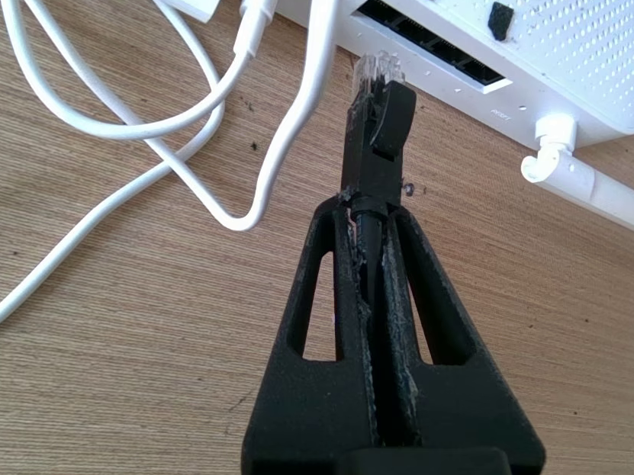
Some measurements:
Compute the norm of the vector from the spot at 183,281 to the spot at 221,25. Report lengths in mm.
Answer: 75 millimetres
How far from the camera would you say the spot at 378,132 is, in mm?
Answer: 112 millimetres
Give me the depth of the spot at 198,4. Report lengths in mm.
Answer: 114 millimetres
Could you estimate how far the spot at 433,169 is from the camera, in mm?
Answer: 180 millimetres
Is the spot at 183,281 out past 310 millimetres from the camera?
Answer: no
300 millimetres — is the spot at 221,25 closer than that to the camera?
Answer: yes
Is the spot at 278,269 more remote from the camera than the spot at 33,136?
Answer: yes
How far are the spot at 433,169 and the spot at 278,269 from each other, in mm?
Answer: 73 millimetres
